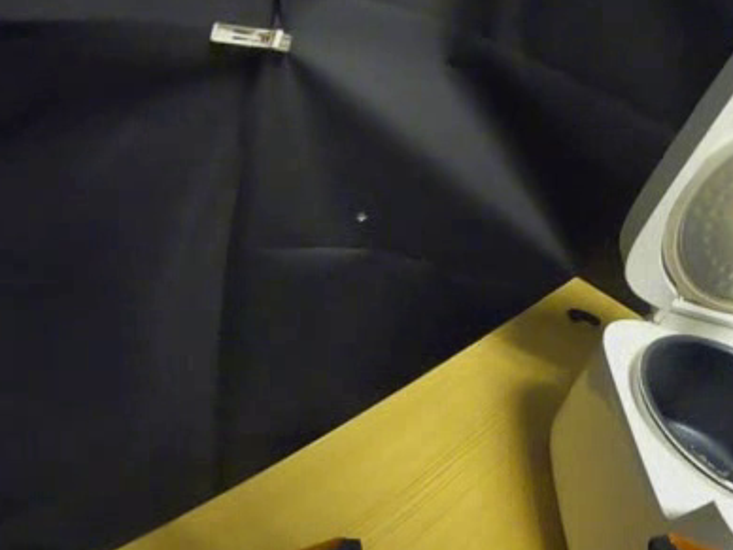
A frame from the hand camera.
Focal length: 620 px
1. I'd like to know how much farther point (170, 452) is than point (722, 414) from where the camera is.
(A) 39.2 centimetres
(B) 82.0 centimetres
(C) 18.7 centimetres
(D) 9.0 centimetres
(A) 39.2 centimetres
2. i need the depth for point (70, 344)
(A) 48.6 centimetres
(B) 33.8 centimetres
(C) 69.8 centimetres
(C) 69.8 centimetres
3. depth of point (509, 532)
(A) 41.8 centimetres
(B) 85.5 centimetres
(A) 41.8 centimetres
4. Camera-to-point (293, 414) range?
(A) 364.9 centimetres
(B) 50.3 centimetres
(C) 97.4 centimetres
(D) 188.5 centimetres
(C) 97.4 centimetres
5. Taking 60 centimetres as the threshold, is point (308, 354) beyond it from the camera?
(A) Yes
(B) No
(A) Yes
